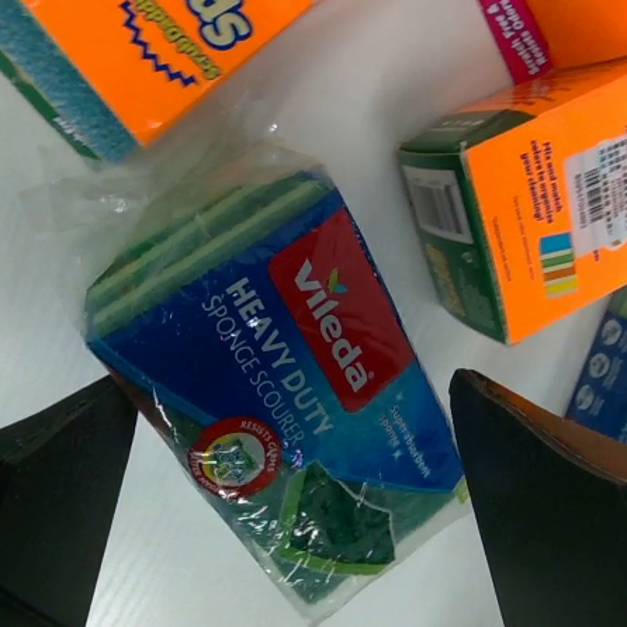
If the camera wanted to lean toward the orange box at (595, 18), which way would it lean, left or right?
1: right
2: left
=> 1: right
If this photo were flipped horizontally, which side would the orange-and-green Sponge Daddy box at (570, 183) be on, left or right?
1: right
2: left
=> 2: left
